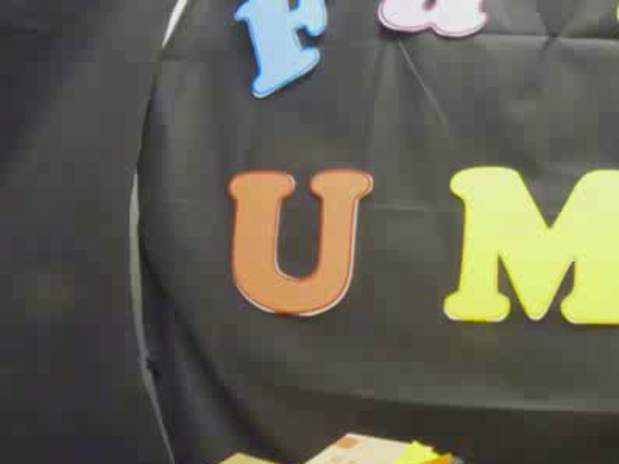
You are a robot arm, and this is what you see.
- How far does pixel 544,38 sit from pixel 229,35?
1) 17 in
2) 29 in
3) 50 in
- 2
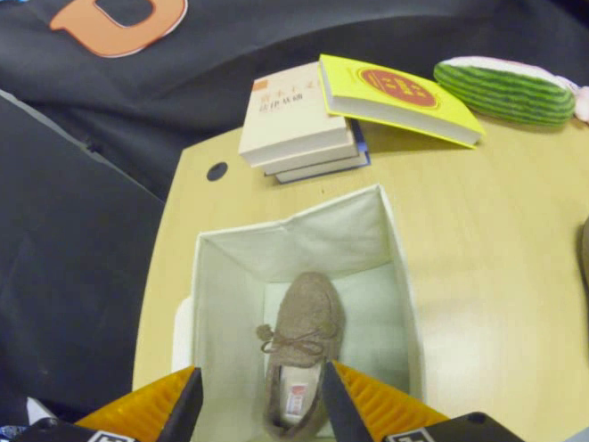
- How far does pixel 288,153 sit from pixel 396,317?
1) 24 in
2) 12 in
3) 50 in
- 2
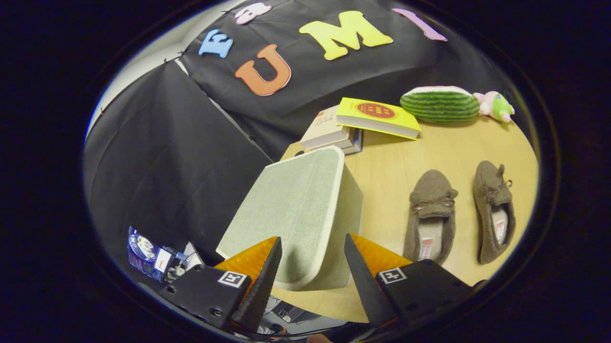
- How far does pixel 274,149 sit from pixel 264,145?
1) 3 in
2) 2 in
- 1
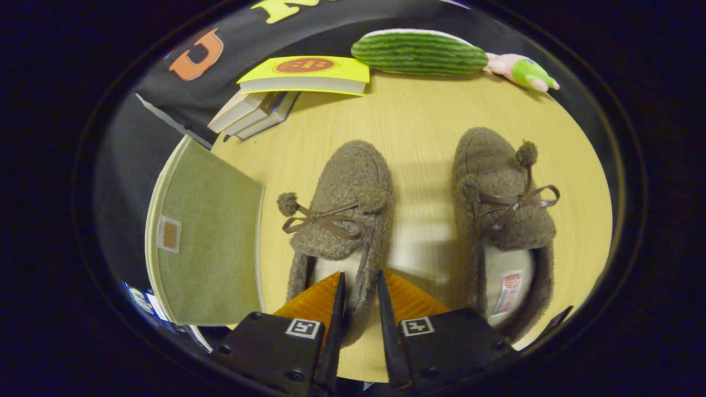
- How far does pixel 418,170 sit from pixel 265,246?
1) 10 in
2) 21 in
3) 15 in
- 1
